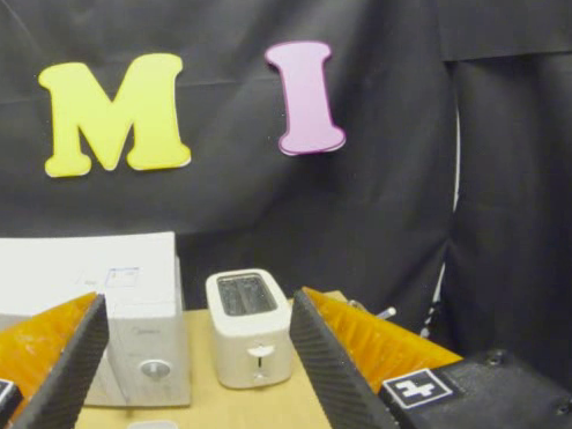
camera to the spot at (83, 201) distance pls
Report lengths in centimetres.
Roughly 77.7 cm.
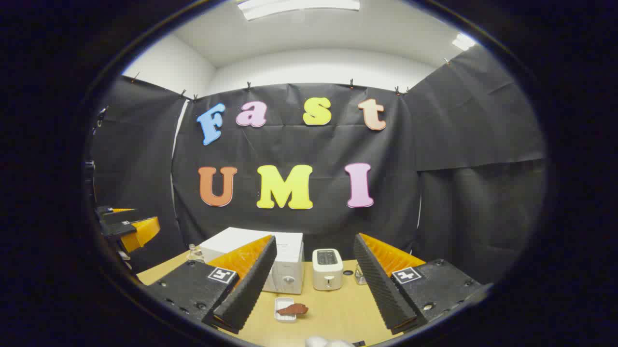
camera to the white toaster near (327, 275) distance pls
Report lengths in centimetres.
Roughly 48.6 cm.
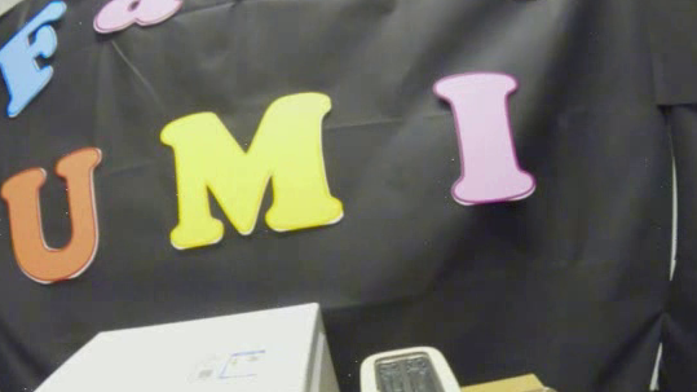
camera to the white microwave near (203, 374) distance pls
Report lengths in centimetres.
Roughly 41.5 cm.
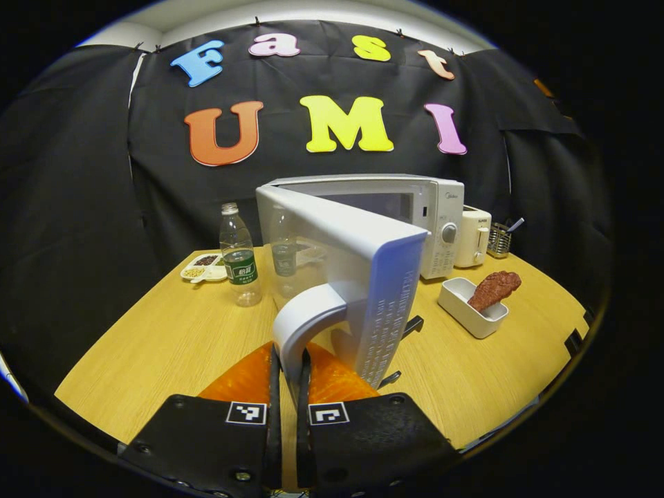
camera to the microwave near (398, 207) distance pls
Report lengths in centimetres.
Roughly 45.3 cm.
